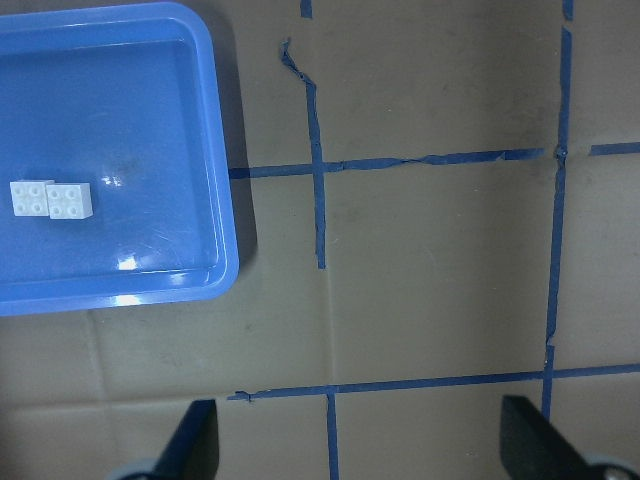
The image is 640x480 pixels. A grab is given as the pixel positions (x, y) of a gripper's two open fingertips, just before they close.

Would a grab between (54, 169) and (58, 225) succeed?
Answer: Yes

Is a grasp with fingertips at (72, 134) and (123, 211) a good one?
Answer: No

